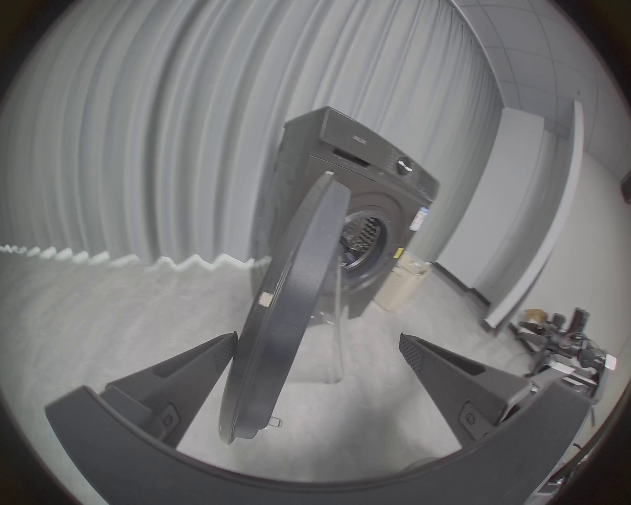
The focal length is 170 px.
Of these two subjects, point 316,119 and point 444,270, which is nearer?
point 316,119

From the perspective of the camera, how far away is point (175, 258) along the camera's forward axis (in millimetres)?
801

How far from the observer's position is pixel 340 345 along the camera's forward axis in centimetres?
77.0

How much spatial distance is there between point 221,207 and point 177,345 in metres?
0.679

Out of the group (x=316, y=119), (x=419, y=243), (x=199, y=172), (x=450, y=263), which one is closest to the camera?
(x=316, y=119)

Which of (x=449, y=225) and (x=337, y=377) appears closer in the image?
(x=337, y=377)

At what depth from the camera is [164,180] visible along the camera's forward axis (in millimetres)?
597

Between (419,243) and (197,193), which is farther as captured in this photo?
(419,243)

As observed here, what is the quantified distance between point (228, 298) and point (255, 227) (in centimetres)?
40.5

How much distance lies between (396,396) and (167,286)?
1.220 m

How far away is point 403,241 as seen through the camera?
69.7 cm

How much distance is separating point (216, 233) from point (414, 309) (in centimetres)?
152.9

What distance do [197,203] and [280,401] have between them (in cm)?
95.9

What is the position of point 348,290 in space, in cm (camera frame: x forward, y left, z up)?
(74.5, -15.1, -17.2)

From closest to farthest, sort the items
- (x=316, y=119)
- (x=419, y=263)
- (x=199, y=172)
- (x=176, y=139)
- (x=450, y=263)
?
(x=316, y=119), (x=176, y=139), (x=199, y=172), (x=419, y=263), (x=450, y=263)

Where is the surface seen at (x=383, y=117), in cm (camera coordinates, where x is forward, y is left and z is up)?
(81.6, -41.1, 81.1)

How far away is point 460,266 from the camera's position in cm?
207.2

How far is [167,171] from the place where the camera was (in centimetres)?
57.9

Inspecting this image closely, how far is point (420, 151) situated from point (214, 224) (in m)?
1.549

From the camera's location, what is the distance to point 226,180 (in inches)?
29.87

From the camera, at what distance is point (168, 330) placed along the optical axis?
1.718 ft

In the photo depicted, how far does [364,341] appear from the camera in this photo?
834 millimetres

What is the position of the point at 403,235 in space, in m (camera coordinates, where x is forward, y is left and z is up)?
(0.674, -0.375, 0.070)
